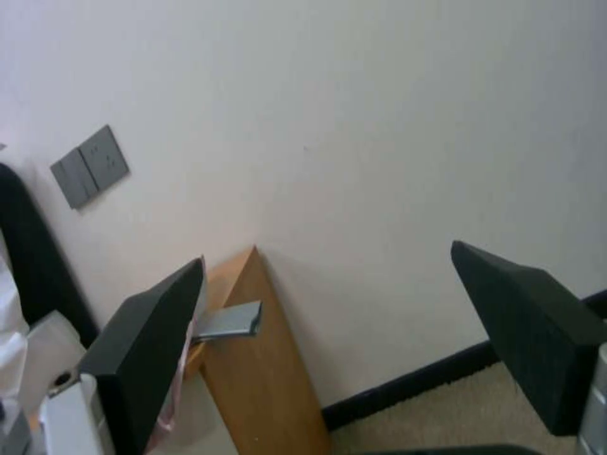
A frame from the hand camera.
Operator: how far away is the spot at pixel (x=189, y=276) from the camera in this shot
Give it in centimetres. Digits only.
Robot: 11.6
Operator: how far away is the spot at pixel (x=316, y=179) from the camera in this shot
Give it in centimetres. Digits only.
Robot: 69.3
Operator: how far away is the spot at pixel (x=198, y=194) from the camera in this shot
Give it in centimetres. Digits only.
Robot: 72.4
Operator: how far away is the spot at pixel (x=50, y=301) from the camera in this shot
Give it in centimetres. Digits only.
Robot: 75.5
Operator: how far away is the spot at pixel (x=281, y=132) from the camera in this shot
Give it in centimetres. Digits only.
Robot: 67.6
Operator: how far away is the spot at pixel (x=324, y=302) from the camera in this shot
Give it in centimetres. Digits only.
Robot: 76.6
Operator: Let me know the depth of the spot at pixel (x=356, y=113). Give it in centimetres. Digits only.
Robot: 65.3
